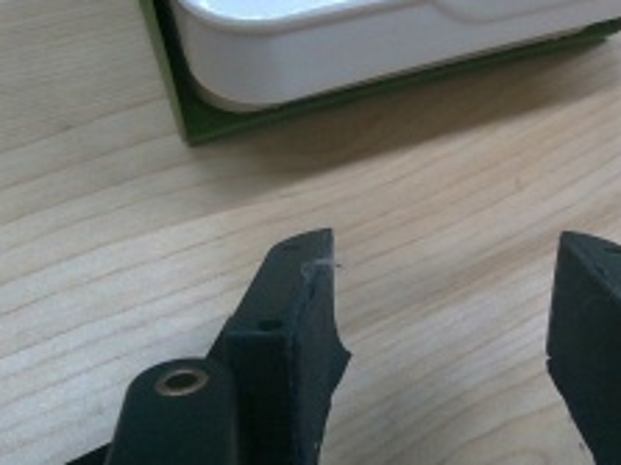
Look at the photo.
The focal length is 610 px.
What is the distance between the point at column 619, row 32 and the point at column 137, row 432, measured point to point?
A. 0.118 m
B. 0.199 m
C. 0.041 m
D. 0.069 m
B
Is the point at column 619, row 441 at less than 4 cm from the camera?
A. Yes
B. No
B
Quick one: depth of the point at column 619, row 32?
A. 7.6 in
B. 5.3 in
A
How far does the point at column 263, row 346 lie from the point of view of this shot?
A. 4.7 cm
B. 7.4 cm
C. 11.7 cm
B
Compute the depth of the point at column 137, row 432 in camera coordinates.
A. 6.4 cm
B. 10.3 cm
A
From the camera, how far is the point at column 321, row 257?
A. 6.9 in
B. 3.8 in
B
